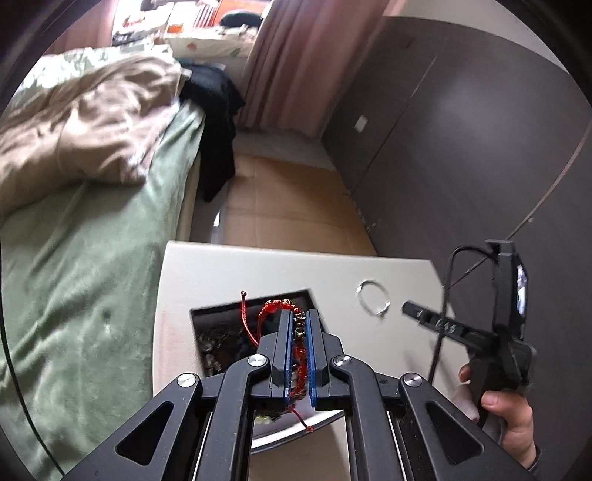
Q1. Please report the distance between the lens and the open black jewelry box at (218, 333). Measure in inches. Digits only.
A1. 7.2

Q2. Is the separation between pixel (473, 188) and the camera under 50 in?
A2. yes

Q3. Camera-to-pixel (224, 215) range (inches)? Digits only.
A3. 34.9

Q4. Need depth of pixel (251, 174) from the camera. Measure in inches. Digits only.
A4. 43.4

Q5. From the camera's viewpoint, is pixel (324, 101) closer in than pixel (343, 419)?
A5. no

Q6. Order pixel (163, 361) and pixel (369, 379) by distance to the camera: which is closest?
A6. pixel (369, 379)

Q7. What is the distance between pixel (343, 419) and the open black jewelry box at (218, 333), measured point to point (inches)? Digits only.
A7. 6.1

